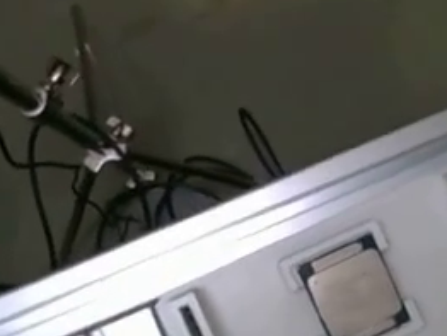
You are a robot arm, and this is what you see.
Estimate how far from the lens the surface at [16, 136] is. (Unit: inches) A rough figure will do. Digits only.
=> 50
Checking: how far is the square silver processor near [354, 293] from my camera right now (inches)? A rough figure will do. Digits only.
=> 14
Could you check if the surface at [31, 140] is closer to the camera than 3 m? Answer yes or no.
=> yes
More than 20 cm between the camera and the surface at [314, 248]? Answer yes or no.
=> yes
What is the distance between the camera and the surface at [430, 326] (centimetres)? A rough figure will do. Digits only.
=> 36
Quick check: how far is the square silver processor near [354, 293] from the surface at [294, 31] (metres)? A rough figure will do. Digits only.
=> 0.97
